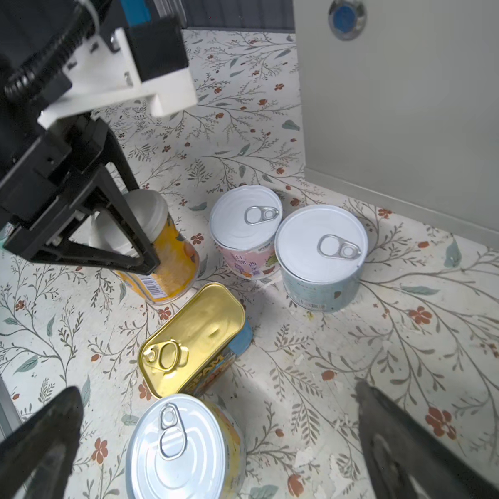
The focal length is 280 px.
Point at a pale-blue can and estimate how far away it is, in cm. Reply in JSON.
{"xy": [320, 259], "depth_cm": 23.2}
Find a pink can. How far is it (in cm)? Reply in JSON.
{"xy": [245, 233], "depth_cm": 27.0}
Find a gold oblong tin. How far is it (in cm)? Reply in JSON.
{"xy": [191, 341], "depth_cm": 24.3}
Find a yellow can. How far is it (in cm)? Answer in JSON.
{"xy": [182, 449], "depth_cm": 19.3}
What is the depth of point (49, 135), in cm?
13.8
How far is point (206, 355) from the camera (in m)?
0.233
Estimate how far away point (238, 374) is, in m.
0.264
